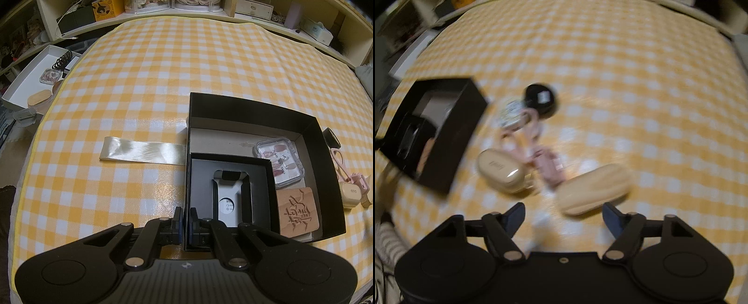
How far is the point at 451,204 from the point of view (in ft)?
0.743

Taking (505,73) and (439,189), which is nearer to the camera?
(439,189)

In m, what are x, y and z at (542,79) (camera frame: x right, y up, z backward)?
(-0.038, 0.143, -0.276)

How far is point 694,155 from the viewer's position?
203 mm

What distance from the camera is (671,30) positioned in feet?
0.888

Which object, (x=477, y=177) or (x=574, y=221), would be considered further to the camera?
(x=477, y=177)

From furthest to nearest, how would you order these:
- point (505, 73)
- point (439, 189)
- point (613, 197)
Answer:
point (505, 73), point (439, 189), point (613, 197)

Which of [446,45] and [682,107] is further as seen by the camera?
[446,45]

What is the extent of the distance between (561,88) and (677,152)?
0.203 m

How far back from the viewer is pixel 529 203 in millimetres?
213

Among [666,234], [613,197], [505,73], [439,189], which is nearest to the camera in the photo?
[666,234]

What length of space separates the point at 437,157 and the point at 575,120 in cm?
20.8

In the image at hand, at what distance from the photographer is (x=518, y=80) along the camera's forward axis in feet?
0.926

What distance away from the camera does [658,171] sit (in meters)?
0.205

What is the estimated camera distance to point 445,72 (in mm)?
319

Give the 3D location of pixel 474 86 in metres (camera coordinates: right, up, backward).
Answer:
(-0.142, 0.119, -0.228)

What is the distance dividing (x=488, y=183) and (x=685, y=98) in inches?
13.45

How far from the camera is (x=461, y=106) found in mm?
217

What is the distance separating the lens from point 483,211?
218 mm

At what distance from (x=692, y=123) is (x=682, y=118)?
0.019m

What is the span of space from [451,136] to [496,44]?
0.260m

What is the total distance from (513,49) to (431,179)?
0.984 feet

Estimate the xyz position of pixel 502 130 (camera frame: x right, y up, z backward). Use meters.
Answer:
(-0.097, 0.050, -0.256)
